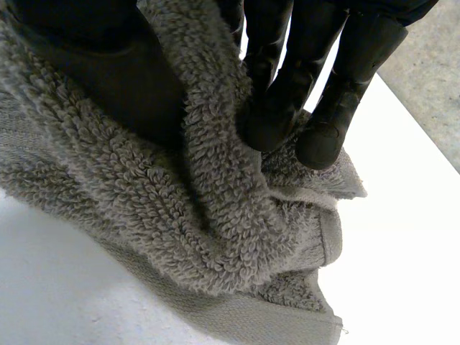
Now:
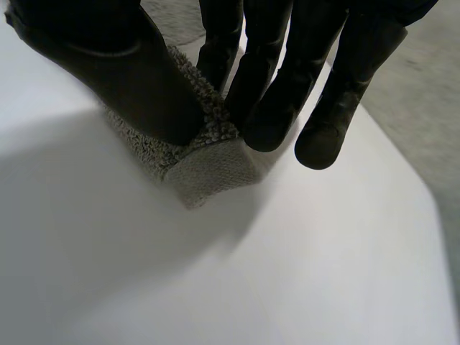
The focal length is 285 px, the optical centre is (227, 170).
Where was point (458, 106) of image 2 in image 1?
out of view
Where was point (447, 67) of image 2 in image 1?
out of view
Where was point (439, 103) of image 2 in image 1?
out of view
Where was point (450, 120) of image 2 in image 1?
out of view
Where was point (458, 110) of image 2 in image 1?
out of view
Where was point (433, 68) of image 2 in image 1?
out of view
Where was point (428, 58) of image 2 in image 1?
out of view
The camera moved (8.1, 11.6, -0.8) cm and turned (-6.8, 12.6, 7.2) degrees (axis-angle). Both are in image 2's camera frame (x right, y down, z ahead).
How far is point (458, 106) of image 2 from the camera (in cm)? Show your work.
Match in image 1: out of view, so can't triangulate
Depth by eye ~ 50.5 cm
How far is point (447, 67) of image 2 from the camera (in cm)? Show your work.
Match in image 1: out of view, so can't triangulate
Depth by eye ~ 49.4 cm
